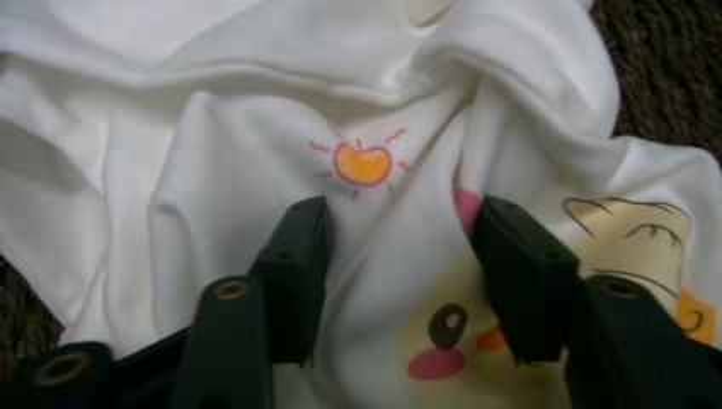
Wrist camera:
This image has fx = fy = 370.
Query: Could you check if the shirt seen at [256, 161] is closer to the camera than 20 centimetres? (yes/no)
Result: yes
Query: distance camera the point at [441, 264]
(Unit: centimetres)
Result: approx. 9 centimetres
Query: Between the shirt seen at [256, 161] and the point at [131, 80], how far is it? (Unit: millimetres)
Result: approx. 37 millimetres
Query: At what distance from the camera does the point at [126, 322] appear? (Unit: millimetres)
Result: approx. 92 millimetres
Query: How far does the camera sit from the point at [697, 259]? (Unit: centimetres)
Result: approx. 9 centimetres
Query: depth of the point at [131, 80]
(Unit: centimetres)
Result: approx. 9 centimetres
